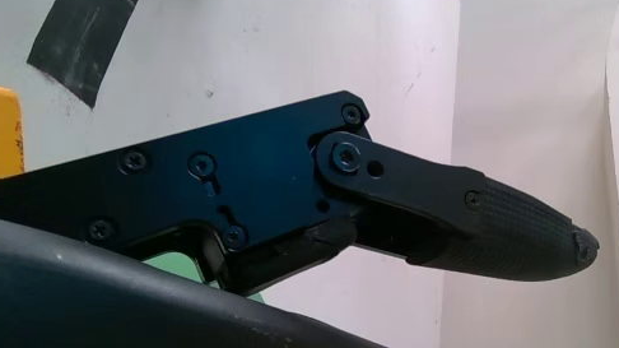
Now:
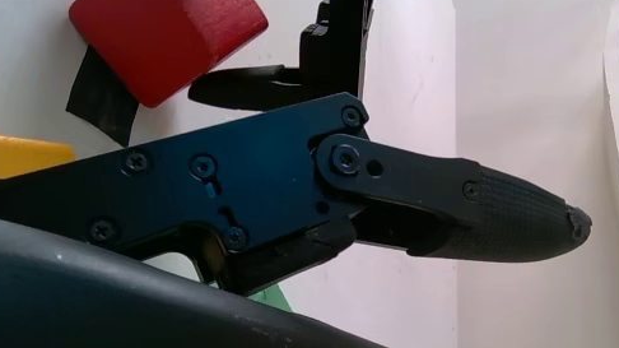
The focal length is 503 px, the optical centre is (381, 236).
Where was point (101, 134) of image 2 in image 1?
[64, 90]
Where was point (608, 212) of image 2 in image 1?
[600, 215]
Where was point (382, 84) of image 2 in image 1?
[378, 70]
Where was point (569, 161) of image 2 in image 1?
[565, 162]
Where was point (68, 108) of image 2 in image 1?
[29, 60]
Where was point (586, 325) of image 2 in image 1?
[571, 328]
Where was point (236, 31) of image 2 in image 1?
moved
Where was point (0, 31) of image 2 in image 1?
out of view
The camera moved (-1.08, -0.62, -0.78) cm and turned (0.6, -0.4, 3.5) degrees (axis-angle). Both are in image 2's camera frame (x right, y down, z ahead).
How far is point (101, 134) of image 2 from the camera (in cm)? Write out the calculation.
Same point in image 1: (64, 90)
Lens distortion: small
With the camera's turn undone = (64, 90) rotated by (-0.6, 0.4, -3.5) degrees = (62, 116)
Disparity in x = 62 - 101 = -39 px
Pixels from centre = 62 - 381 = -319 px
Depth = (focal length * move right - pixels from centre * move ahead) / disparity = (503 * (-1.08) - (-319) * (-0.78)) / (-39) = (-543.24 - 248.82) / (-39) = -792.06 / (-39) = 20.3 cm
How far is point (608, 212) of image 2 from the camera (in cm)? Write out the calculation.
Same point in image 1: (600, 215)
Lens distortion: small
With the camera's turn undone = (600, 215) rotated by (-0.6, 0.4, -3.5) degrees = (603, 207)
Disparity in x = 603 - 608 = -5 px, too small to triangulate
Depth by eye: about 75.6 cm
